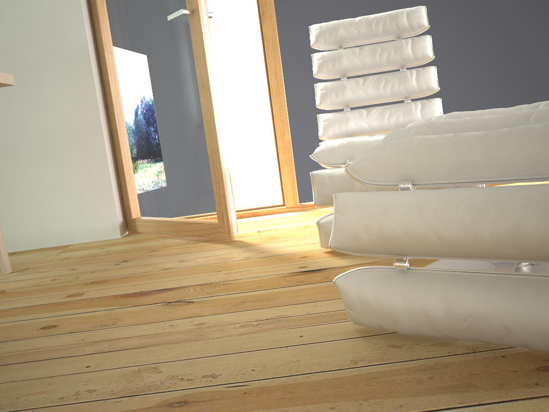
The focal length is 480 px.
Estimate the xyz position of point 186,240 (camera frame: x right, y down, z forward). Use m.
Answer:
(-0.43, 0.24, 2.32)

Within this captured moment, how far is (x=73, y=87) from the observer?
2.55 meters

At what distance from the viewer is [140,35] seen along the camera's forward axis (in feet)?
7.70

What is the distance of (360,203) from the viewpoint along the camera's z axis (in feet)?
3.08

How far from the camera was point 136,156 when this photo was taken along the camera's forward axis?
101 inches

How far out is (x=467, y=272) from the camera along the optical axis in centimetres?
87

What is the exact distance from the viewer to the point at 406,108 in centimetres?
214

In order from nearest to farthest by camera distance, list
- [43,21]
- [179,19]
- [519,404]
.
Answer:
1. [519,404]
2. [179,19]
3. [43,21]

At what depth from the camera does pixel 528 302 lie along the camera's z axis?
0.78m

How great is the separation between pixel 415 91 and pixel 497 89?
829mm

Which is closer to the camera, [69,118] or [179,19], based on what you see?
[179,19]

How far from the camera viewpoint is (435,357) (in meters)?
0.87

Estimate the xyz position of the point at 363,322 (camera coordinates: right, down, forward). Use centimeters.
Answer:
(18, 27, 97)

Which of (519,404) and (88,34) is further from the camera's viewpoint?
(88,34)

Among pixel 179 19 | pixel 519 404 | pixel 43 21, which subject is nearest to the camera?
pixel 519 404

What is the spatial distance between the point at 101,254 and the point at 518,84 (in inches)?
95.7

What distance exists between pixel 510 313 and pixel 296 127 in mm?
2040

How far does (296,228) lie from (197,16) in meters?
1.04

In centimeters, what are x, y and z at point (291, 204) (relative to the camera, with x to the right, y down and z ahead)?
(10, 7, 276)

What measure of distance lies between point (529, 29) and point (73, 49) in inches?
99.2

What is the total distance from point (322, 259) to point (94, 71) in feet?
5.64

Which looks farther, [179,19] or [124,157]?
[124,157]

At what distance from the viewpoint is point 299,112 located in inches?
107
